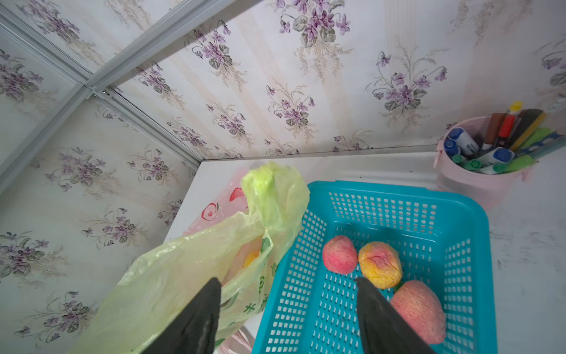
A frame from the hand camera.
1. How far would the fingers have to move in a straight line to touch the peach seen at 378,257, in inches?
10.8 in
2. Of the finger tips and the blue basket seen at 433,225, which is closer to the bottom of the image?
the finger tips
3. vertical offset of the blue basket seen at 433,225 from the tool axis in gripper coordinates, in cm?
12.2 cm down
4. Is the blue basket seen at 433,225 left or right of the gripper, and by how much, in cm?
23.8 cm right
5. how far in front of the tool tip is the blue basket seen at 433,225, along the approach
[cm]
19.3 cm
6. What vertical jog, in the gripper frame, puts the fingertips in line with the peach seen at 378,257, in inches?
6.3 in down
